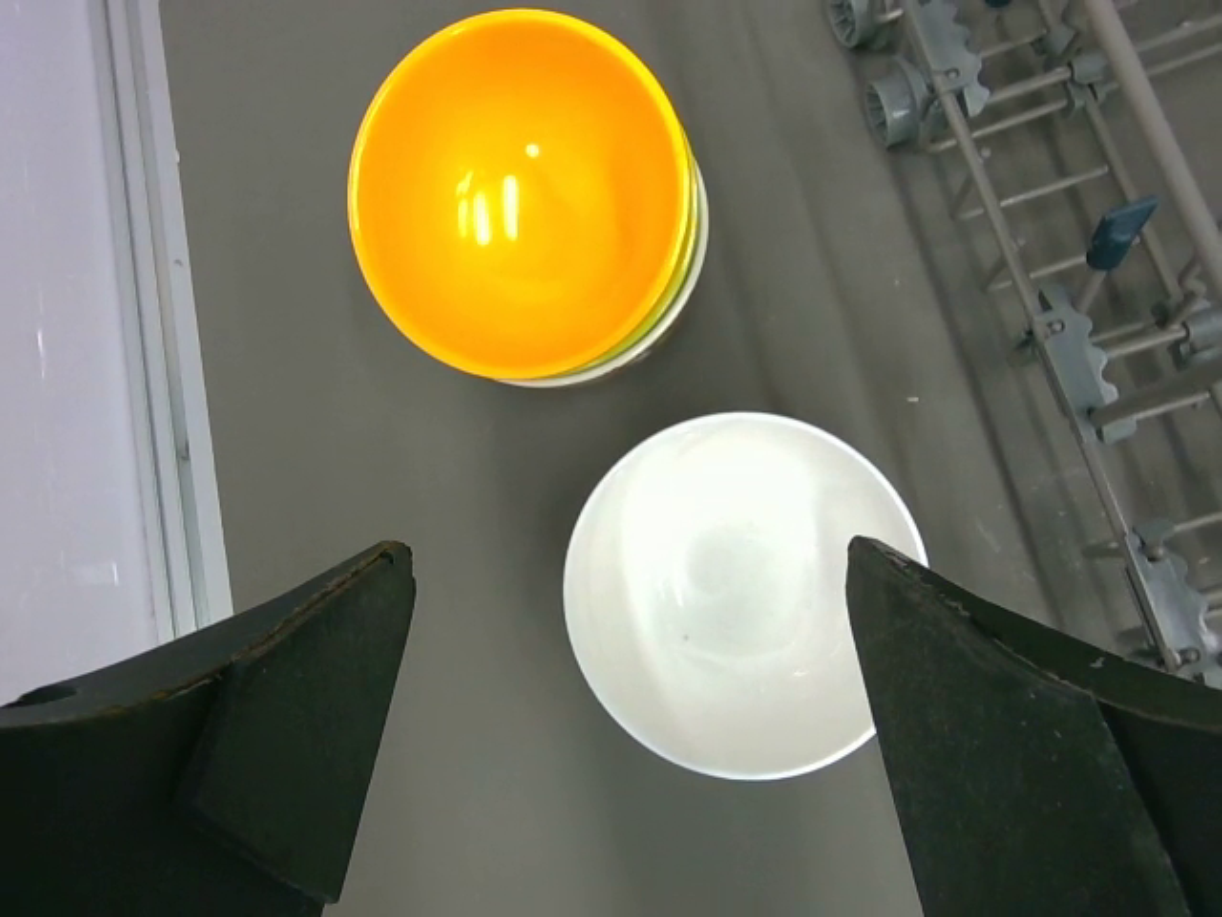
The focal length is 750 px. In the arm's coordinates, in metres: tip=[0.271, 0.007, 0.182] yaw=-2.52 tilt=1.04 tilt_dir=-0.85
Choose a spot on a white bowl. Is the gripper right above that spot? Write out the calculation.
White bowl: at (707, 612)
Spot straight below the gripper: (702, 569)
Gap right in the picture ≈ 0.001 m
Gap up in the picture ≈ -0.017 m
Picture right, in the arm's axes = (cos(yaw), sin(yaw)) = (cos(-2.52), sin(-2.52)) = (-0.813, -0.582)
Picture up, in the arm's axes = (-sin(yaw), cos(yaw)) = (0.582, -0.813)
Move = gap right * picture right + gap up * picture up = 0.001 * (-0.813, -0.582) + (-0.017) * (0.582, -0.813) = (-0.011, 0.013) m
Target = tip + move = (0.271, 0.007) + (-0.011, 0.013) = (0.260, 0.020) m
Distance to move = sqrt((-0.011)^2 + 0.013^2) = 0.017 m
Lined up (within 0.02 m)? 0.017 < 0.02, so yes
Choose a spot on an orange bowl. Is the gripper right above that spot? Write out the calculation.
Orange bowl: at (520, 176)
Spot straight below the gripper: (702, 569)
Gap right in the picture ≈ -0.052 m
Gap up in the picture ≈ 0.133 m
Picture right, in the arm's axes = (cos(yaw), sin(yaw)) = (cos(-2.52), sin(-2.52)) = (-0.813, -0.582)
Picture up, in the arm's axes = (-sin(yaw), cos(yaw)) = (0.582, -0.813)
Move = gap right * picture right + gap up * picture up = -0.052 * (-0.813, -0.582) + 0.133 * (0.582, -0.813) = (0.120, -0.078) m
Target = tip + move = (0.271, 0.007) + (0.120, -0.078) = (0.391, -0.071) m
Distance to move = sqrt(0.120^2 + (-0.078)^2) = 0.143 m
Lined up (within 0.02 m)? 0.143 >= 0.02, so no
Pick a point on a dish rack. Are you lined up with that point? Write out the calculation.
Dish rack: at (1020, 48)
Spot straight below the gripper: (702, 569)
Gap right in the picture ≈ 0.137 m
Gap up in the picture ≈ 0.212 m
Picture right, in the arm's axes = (cos(yaw), sin(yaw)) = (cos(-2.52), sin(-2.52)) = (-0.813, -0.582)
Picture up, in the arm's axes = (-sin(yaw), cos(yaw)) = (0.582, -0.813)
Move = gap right * picture right + gap up * picture up = 0.137 * (-0.813, -0.582) + 0.212 * (0.582, -0.813) = (0.012, -0.252) m
Target = tip + move = (0.271, 0.007) + (0.012, -0.252) = (0.283, -0.245) m
Distance to move = sqrt(0.012^2 + (-0.252)^2) = 0.252 m
Lined up (within 0.02 m)? 0.252 >= 0.02, so no
